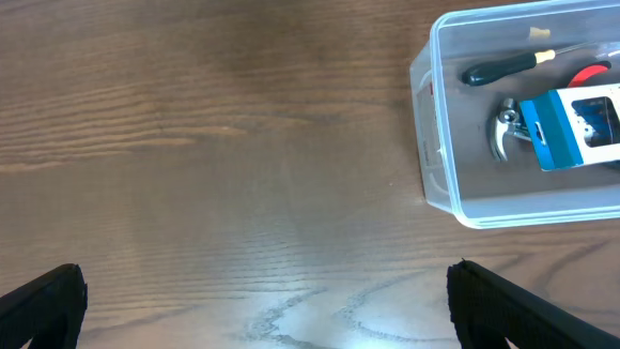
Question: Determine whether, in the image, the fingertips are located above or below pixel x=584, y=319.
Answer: above

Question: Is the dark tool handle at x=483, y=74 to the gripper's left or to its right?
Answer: right

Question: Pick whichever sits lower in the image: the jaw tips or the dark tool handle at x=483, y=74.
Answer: the jaw tips

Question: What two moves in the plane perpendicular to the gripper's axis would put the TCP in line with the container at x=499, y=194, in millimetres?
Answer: 243 right, then 133 down

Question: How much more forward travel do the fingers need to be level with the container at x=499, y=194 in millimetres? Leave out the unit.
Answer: 255

